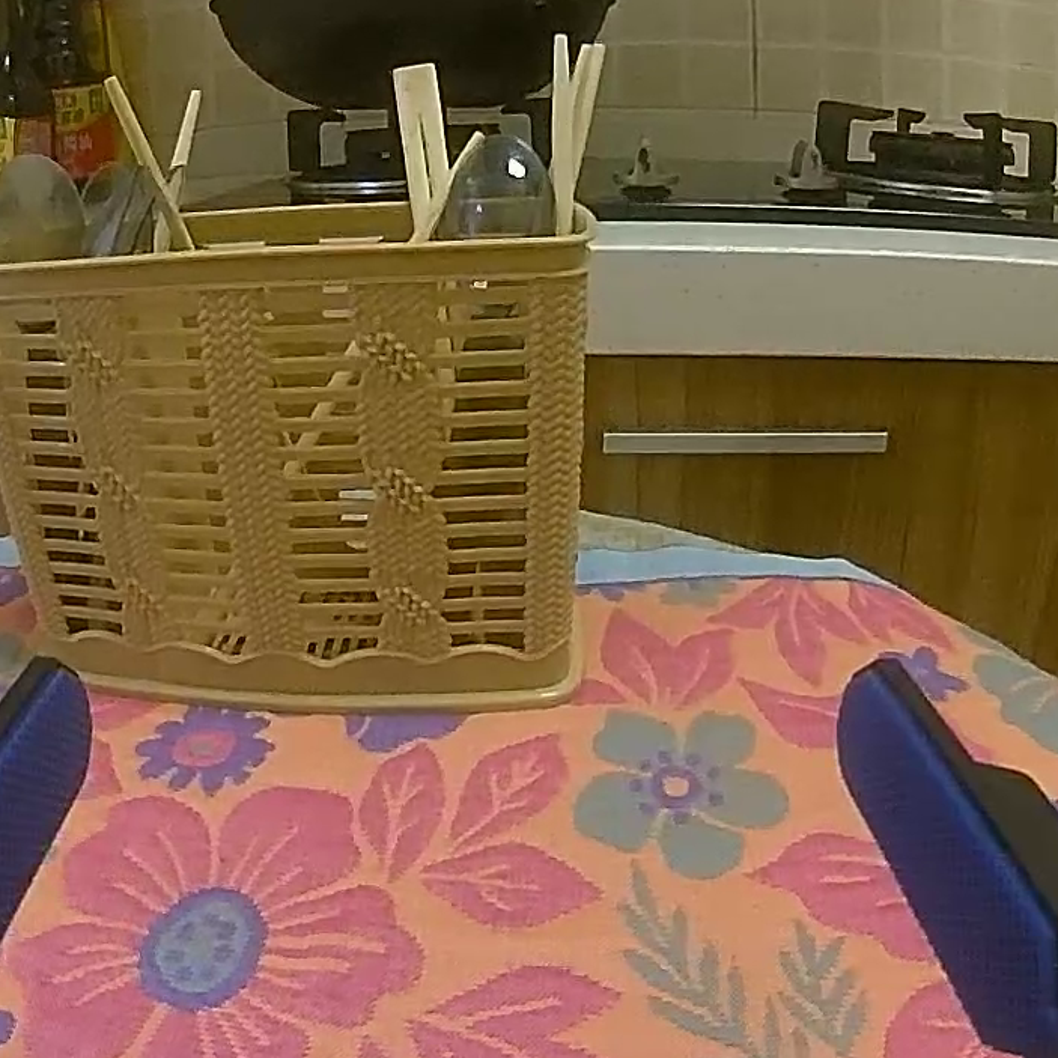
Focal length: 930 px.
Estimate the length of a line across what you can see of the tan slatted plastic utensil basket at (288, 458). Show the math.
Physical size ≈ 16.2 cm
Edges: (267, 706), (274, 209)
Size in pixels = sqrt((274 - 267)^2 + (706 - 209)^2) = 497 px
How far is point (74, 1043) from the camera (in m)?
0.16
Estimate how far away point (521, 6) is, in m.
0.57
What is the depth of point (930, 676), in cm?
27.4
